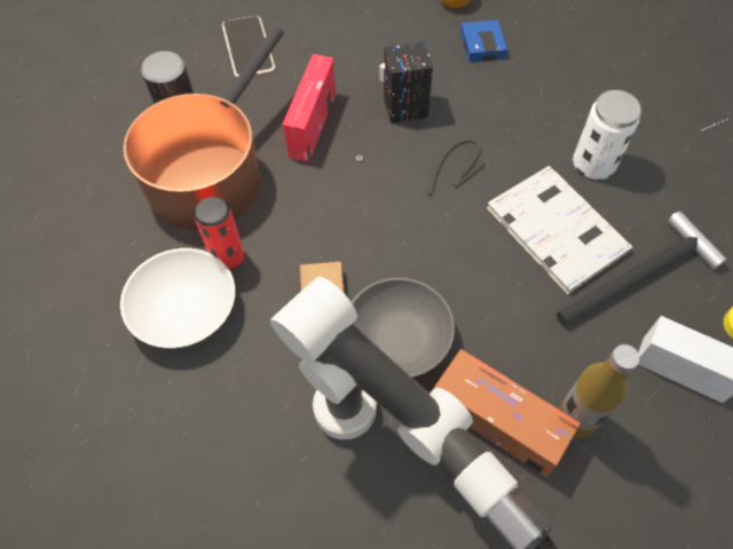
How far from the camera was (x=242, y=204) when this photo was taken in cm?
116.1

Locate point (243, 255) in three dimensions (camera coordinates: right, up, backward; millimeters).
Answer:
(-199, 31, -1131)

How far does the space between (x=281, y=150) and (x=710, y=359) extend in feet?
2.575

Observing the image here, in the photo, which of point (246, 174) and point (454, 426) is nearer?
point (454, 426)

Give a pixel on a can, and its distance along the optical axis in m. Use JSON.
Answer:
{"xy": [165, 76], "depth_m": 1.192}

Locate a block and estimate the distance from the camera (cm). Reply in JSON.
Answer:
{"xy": [694, 359], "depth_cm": 95.7}

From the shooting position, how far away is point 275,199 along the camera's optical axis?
47.14 inches

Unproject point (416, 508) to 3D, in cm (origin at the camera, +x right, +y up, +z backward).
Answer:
(6.8, -31.9, -93.9)

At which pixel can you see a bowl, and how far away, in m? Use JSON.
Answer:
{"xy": [178, 297], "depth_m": 1.100}

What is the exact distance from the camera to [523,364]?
1040 mm

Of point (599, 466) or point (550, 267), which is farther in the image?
point (550, 267)

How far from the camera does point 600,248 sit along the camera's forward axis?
3.678 ft

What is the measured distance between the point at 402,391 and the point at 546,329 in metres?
0.331

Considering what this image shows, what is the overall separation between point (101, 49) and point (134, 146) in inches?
14.07

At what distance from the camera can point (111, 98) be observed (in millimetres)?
1316

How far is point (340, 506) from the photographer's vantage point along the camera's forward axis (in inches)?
37.10

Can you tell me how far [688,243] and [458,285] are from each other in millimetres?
388

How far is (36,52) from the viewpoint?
1.379m

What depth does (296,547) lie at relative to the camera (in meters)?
0.918

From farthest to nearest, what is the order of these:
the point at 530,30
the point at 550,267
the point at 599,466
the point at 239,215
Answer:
the point at 530,30 → the point at 239,215 → the point at 550,267 → the point at 599,466
